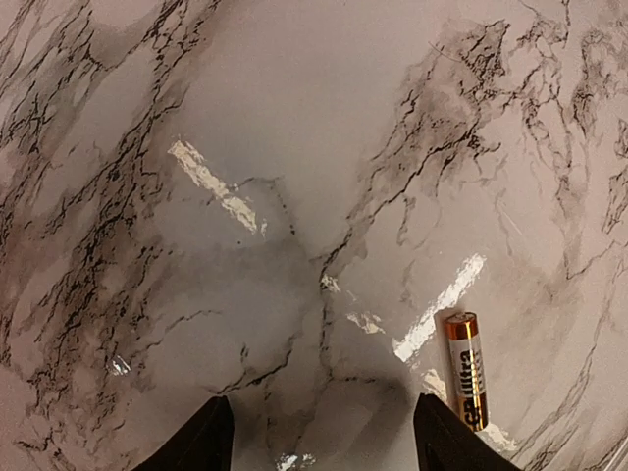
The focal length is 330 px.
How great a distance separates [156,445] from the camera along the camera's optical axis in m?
0.093

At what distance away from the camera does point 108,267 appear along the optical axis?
0.094 metres

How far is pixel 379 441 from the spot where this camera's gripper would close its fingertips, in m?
0.026

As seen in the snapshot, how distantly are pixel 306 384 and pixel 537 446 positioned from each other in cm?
11.0

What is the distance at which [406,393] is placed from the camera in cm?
10.1

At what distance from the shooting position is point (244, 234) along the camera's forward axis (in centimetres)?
9.7

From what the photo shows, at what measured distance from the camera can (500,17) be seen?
0.107 metres

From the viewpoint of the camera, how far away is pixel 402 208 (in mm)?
101

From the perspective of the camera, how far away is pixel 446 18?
0.342 ft

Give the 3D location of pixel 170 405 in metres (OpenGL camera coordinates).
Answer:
(-0.050, -0.055, -0.094)

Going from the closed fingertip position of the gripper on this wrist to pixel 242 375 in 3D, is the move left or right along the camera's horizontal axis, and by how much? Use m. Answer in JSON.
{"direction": "left", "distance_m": 0.025}

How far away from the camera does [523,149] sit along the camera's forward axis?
10.6cm

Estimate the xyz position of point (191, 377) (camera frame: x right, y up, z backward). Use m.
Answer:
(-0.041, -0.043, -0.095)

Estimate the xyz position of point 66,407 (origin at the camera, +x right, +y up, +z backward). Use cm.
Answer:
(-9.8, -6.4, -9.1)

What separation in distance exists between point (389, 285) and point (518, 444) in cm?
9.5

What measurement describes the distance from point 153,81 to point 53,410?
0.131 m

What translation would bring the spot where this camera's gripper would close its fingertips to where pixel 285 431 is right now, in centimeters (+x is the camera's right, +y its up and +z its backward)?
(-1.3, -0.9, -0.4)

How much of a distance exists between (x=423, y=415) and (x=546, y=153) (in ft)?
0.348

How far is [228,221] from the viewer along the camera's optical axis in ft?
0.318

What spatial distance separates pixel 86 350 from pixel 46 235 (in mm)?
44

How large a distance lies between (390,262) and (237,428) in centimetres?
7.4

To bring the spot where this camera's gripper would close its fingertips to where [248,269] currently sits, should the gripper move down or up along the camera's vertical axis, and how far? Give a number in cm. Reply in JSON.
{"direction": "up", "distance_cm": 4.5}
